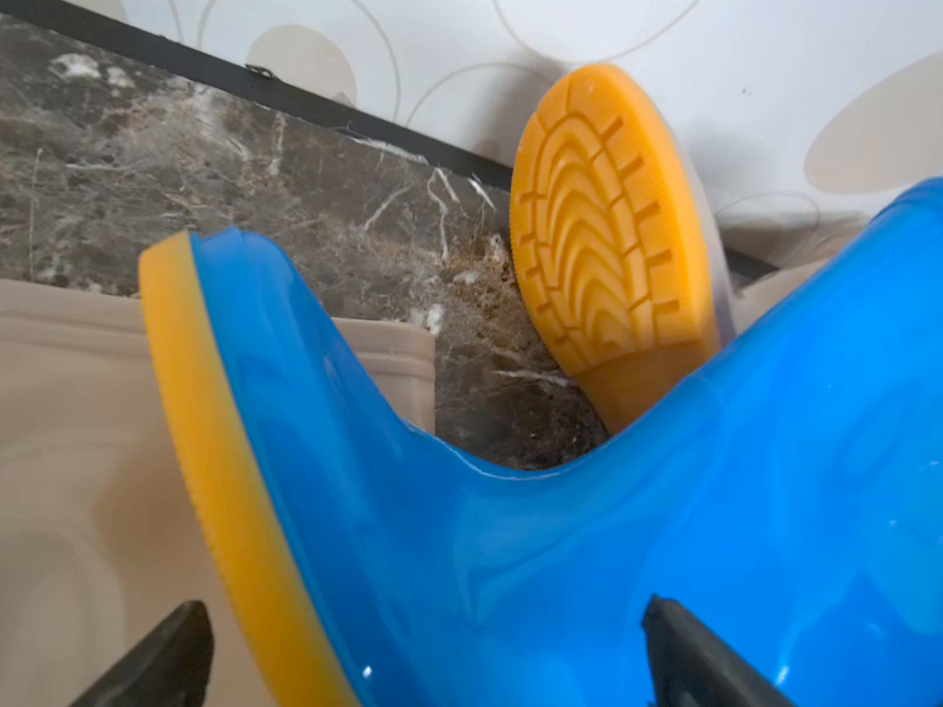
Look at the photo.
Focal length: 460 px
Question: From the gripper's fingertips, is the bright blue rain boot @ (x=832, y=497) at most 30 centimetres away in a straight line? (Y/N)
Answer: Y

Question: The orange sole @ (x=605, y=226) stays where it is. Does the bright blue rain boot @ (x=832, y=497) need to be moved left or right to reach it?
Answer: left

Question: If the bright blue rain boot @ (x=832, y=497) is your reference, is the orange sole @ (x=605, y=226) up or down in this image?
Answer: up

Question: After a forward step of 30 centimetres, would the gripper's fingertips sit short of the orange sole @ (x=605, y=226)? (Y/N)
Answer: N

